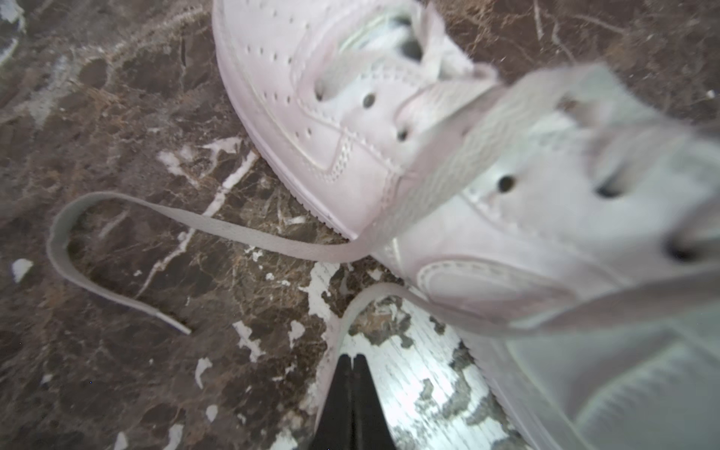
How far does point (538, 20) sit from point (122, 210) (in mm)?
268

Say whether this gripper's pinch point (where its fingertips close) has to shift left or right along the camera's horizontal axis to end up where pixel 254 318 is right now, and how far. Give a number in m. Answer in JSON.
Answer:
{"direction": "left", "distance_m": 0.047}

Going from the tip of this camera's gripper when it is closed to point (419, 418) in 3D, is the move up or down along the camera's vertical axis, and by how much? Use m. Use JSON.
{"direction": "down", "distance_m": 0.039}

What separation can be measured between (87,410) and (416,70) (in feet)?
0.622

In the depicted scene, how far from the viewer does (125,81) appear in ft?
0.465

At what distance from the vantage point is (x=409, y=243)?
0.072m

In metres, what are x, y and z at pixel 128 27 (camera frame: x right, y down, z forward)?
(-0.129, -0.108, 0.147)

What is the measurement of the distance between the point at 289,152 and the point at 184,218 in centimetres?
7.7

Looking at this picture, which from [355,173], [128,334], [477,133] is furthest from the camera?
[128,334]

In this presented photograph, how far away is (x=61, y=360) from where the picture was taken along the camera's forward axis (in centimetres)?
12.0

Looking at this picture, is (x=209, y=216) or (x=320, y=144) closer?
(x=320, y=144)

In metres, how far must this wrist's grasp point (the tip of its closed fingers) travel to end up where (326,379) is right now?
0.038

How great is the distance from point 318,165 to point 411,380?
109 mm

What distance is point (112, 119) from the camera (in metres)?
0.138

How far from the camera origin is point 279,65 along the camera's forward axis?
83 mm

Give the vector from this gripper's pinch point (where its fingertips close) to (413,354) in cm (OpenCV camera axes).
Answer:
(3.3, 1.1, 3.4)

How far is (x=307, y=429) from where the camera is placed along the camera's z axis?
0.395ft

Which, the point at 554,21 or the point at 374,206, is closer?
the point at 374,206

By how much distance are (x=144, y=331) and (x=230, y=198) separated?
0.073 meters

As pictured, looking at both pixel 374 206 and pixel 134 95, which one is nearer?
pixel 374 206

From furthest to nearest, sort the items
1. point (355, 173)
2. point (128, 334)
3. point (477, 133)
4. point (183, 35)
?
1. point (183, 35)
2. point (128, 334)
3. point (355, 173)
4. point (477, 133)

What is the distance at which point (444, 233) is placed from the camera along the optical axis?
6.3 cm

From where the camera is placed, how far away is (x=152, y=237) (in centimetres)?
13.0

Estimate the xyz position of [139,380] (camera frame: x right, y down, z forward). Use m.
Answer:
(-0.100, 0.070, 0.120)

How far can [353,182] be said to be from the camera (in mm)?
78

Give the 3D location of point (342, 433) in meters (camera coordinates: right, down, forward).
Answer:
(-0.002, 0.047, 0.060)

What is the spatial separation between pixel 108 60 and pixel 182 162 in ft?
0.239
